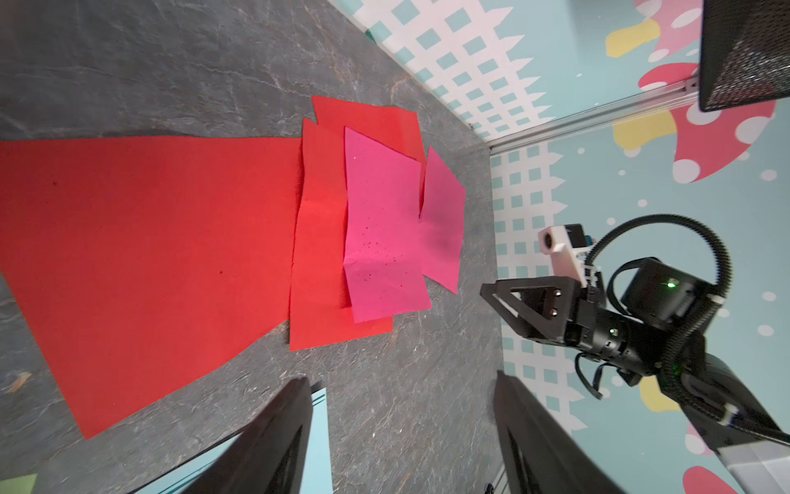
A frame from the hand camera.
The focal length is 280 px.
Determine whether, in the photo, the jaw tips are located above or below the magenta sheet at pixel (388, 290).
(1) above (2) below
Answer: (2) below
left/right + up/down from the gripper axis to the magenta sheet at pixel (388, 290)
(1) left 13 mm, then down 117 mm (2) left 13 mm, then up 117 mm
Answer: (1) left 13 mm, then down 117 mm
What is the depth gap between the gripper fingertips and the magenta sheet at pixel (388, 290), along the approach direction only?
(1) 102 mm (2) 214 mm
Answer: (2) 214 mm
